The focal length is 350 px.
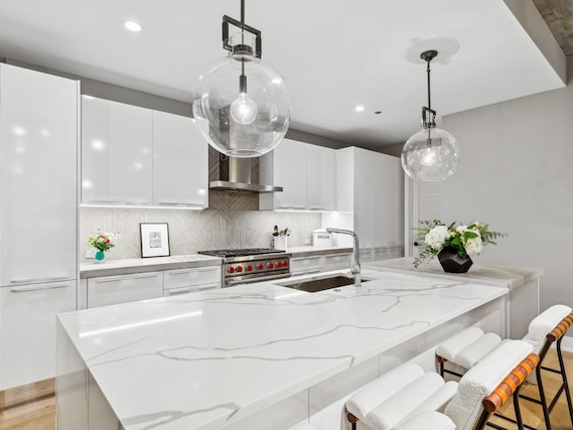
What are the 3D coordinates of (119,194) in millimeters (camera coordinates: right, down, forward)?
(-1418, -171, 2998)

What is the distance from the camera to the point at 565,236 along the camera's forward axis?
3.36 metres

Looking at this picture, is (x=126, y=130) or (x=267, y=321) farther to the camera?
(x=126, y=130)

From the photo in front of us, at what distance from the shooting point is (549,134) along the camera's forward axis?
3.49m

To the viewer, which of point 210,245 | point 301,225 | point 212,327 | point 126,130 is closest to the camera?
point 212,327

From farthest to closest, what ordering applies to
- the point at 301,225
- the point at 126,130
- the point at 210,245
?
the point at 301,225 → the point at 210,245 → the point at 126,130

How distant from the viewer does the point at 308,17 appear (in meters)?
2.12

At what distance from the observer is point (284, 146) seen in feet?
13.9

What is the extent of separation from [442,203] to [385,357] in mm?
3310

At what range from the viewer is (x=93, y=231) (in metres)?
3.16

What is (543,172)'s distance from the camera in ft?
11.5

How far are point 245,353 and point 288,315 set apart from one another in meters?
0.40

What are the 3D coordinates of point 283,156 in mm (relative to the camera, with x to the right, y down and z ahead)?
(-35, -705, 4232)

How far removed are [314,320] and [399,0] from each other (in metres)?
1.81

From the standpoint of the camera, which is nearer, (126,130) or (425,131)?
(425,131)

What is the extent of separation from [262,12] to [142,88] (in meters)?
1.72

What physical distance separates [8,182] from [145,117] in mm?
1194

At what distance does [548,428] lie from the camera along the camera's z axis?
156cm

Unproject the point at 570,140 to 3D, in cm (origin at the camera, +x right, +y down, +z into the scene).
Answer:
(275, -72, 335)

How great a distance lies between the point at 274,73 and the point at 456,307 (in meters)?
1.25

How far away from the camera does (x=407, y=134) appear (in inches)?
196

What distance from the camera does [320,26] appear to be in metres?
2.22

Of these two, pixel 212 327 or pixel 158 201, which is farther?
pixel 158 201
